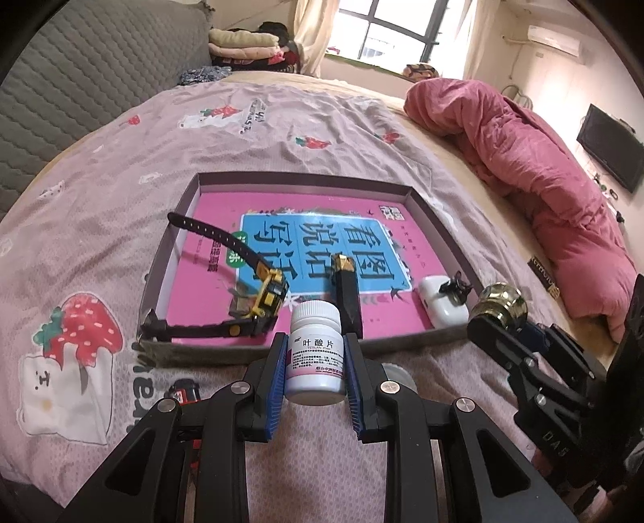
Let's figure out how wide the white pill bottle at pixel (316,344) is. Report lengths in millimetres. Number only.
24
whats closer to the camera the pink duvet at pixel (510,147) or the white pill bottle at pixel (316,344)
white pill bottle
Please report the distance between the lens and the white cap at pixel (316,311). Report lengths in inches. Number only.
4.6
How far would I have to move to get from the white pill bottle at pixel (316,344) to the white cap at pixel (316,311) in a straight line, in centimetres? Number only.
1.9
